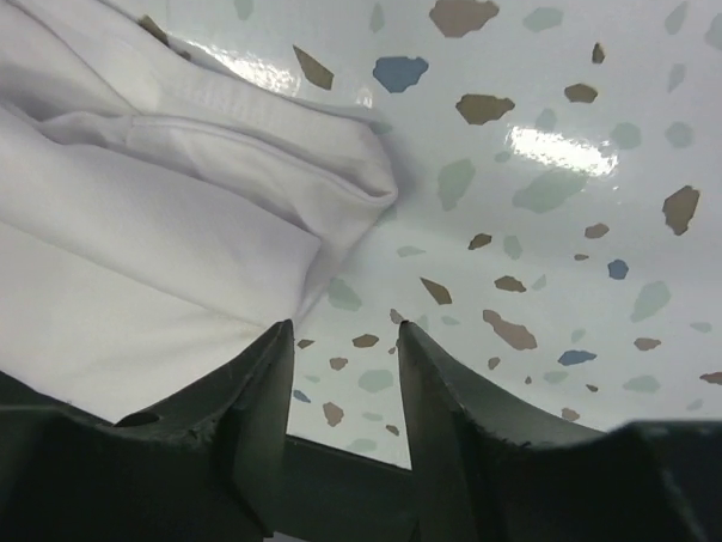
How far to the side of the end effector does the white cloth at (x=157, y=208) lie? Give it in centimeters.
6.8 cm to the left
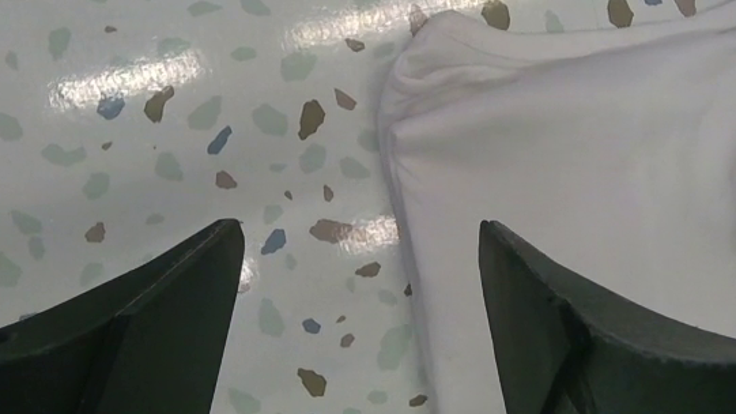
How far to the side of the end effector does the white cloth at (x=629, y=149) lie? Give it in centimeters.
14.1 cm to the right
